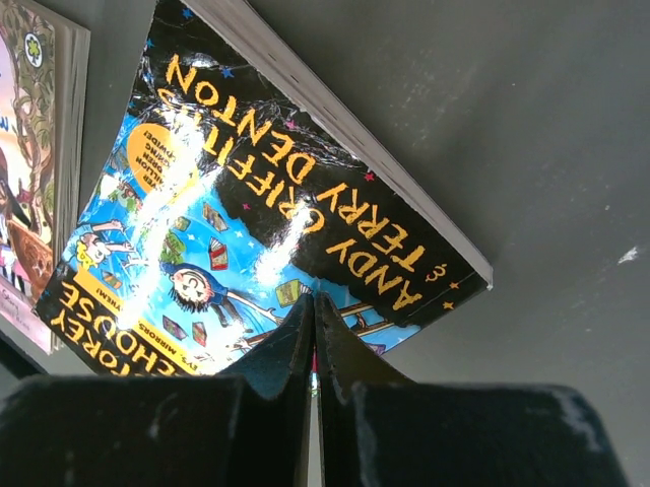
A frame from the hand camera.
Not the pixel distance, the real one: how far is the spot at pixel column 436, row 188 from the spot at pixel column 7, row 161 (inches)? roughly 8.4 in
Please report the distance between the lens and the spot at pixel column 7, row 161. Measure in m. roughly 0.203 m
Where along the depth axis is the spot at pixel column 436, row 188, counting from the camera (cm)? roughly 13.7 cm
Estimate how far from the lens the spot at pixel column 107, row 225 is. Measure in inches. roughly 6.6 in
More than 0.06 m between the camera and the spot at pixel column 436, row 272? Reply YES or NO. YES
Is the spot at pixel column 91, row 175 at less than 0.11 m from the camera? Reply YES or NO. NO
